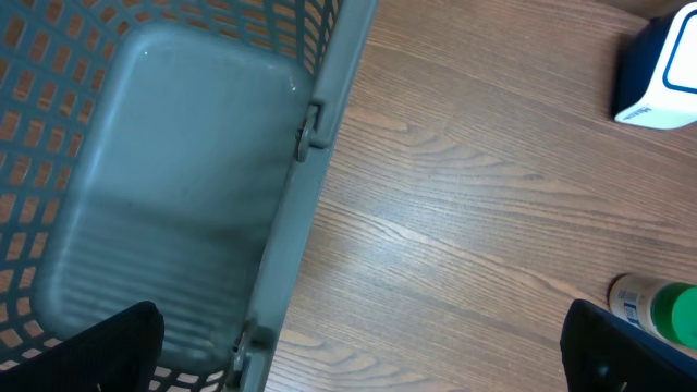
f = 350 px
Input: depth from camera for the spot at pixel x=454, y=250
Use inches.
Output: 17.2 in
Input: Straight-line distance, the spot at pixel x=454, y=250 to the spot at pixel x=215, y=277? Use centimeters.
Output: 28.4 cm
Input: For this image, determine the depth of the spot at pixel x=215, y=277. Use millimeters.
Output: 395 mm
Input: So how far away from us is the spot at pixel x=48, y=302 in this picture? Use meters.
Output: 0.381 m
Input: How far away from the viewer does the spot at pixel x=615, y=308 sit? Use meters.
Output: 0.433 m
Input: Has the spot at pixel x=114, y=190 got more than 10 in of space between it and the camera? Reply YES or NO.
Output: YES
